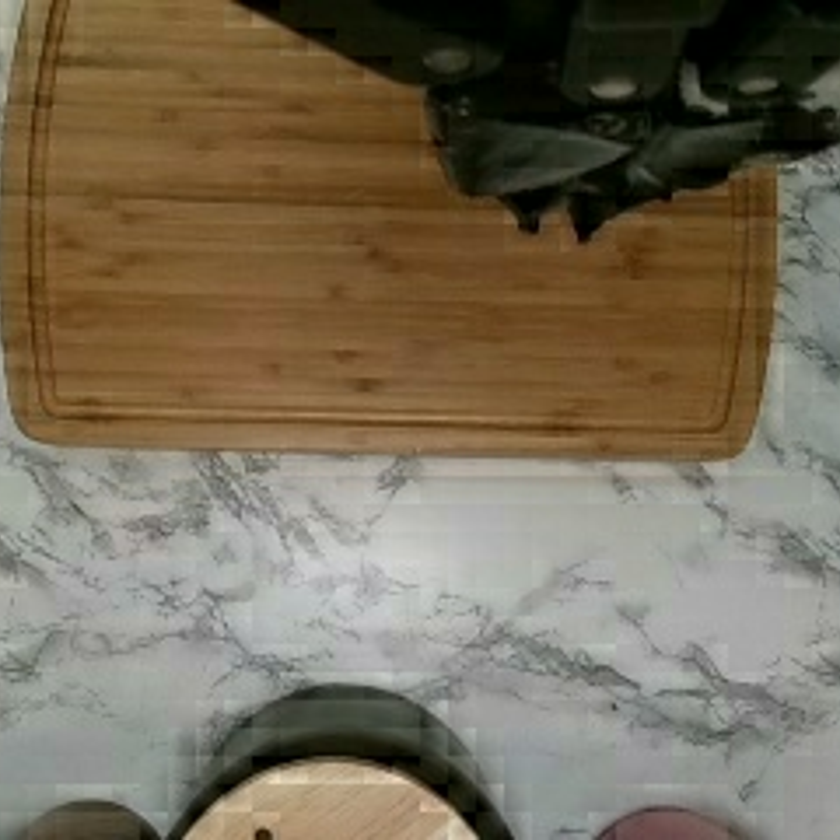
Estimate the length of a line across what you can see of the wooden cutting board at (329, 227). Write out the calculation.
Physical size ≈ 42.1 cm
Endpoints: (2, 220), (775, 238)
Apparent size = √((775 - 2)² + (238 - 220)²) = 773 px
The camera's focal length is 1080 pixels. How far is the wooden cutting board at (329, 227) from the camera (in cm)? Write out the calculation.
Distance = focal length · physical size / apparent size = 1080 · 42.1 / 773 = 58.8 cm
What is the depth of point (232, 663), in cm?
58.4
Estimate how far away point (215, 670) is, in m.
0.583
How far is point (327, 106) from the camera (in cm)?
59.6
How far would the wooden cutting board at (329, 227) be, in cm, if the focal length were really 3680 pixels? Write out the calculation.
Distance = focal length · physical size / apparent size = 3680 · 42.1 / 773 = 200.4 cm
